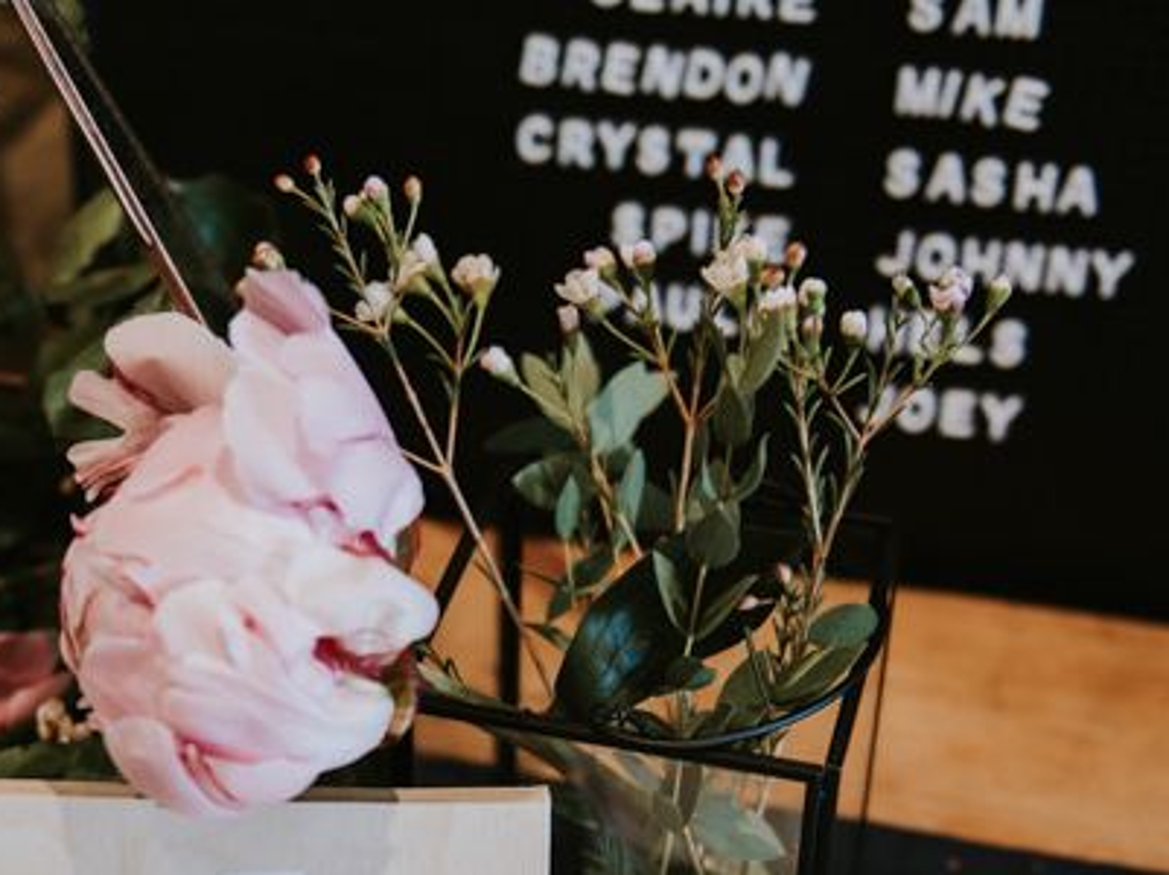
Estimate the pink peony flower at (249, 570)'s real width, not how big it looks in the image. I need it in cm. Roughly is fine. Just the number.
8

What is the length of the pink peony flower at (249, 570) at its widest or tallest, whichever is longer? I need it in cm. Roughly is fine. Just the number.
11

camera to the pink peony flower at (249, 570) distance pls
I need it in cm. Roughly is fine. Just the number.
73

